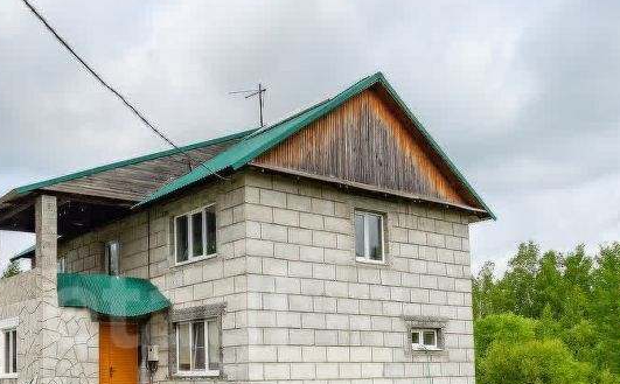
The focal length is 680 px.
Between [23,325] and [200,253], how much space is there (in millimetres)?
4639

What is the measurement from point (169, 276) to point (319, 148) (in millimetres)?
4555

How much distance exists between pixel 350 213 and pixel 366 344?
10.2 ft

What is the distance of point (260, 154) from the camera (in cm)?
1439

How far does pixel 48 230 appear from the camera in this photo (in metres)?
14.8

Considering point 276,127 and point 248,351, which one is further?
point 276,127

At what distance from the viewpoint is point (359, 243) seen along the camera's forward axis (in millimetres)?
16817

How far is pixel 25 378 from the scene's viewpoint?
14.6 metres

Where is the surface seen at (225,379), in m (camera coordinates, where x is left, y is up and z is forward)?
(1.79, -4.00, 14.01)

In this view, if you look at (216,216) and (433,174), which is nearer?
(216,216)

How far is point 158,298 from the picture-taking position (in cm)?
1583

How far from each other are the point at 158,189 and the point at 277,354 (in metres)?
5.51

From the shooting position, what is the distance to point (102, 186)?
16088 mm

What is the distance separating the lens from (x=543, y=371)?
28.3 meters

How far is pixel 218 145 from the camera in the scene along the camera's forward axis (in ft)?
60.5

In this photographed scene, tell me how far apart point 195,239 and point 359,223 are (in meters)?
4.00

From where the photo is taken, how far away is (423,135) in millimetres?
18437

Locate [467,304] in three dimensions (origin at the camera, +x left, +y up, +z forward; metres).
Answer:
(-4.02, -3.06, 18.99)

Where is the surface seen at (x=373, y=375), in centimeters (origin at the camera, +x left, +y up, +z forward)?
(-141, -434, 1615)

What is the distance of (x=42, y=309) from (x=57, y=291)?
56 centimetres

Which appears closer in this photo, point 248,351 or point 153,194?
point 248,351
